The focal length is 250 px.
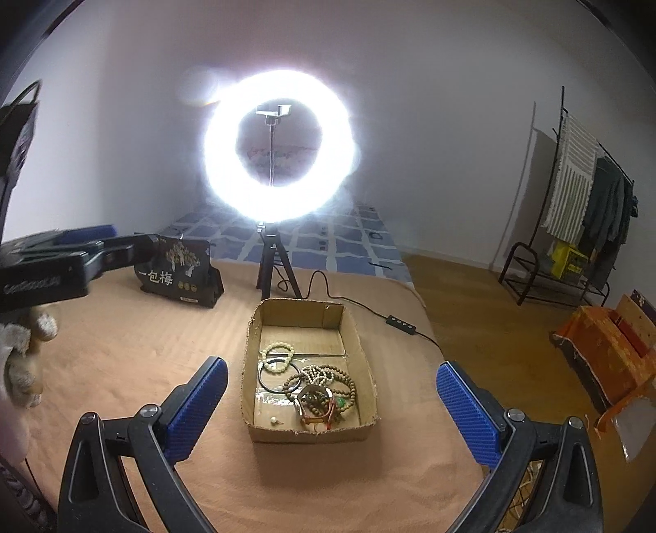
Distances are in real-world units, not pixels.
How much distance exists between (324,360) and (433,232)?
1.65 m

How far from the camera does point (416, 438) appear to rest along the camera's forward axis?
318 millimetres

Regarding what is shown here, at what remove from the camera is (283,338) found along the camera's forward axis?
463 millimetres

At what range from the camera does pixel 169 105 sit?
671mm

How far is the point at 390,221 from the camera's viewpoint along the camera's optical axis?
1.74m

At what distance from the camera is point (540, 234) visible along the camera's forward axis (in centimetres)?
155.9

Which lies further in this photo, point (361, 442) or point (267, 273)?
point (267, 273)

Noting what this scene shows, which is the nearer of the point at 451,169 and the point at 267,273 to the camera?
the point at 267,273

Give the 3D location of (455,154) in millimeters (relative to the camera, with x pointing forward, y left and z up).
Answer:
(1445, -879, 917)

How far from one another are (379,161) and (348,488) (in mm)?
1701

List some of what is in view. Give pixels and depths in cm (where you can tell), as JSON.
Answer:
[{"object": "small tripod", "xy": [271, 247], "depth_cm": 48.5}, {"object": "small pearl", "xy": [274, 420], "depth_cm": 30.9}, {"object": "black bangle", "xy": [267, 375]}, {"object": "shallow cardboard box", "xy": [299, 317], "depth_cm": 49.0}]

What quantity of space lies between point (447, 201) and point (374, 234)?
0.90 metres

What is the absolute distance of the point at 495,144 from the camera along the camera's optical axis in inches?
53.55

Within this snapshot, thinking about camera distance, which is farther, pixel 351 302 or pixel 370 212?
pixel 370 212

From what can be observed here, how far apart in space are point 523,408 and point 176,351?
1.17 meters

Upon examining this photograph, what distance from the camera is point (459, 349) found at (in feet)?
3.30

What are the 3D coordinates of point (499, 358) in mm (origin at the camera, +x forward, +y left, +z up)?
(964, -799, -346)

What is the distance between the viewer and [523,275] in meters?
1.88
